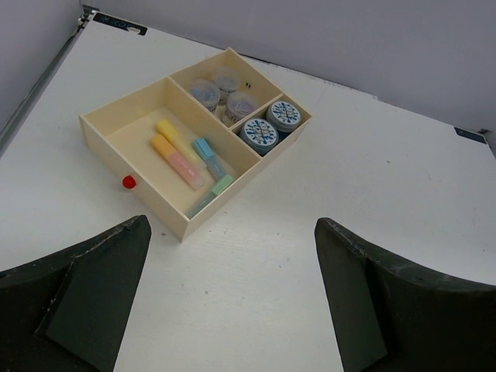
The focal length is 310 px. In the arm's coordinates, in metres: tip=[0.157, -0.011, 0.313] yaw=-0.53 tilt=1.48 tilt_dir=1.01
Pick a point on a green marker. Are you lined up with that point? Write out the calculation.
Green marker: at (226, 180)
Where the gripper would land if lowered vertically: (164, 326)
Offset right in the picture ≈ 0.063 m
Offset up in the picture ≈ 0.218 m
Picture right, in the arm's axes = (cos(yaw), sin(yaw)) = (cos(-0.53), sin(-0.53)) = (0.863, -0.506)
Picture up, in the arm's axes = (-sin(yaw), cos(yaw)) = (0.506, 0.863)
Move = offset right × picture right + offset up × picture up = 0.063 × (0.863, -0.506) + 0.218 × (0.506, 0.863) = (0.165, 0.156) m
Target = tip + move = (0.157, -0.011) + (0.165, 0.156) = (0.322, 0.145) m
Length of the move = √(0.165² + 0.156²) = 0.227 m
Lined up (within 0.02 m)? 0.227 ≥ 0.02, so no
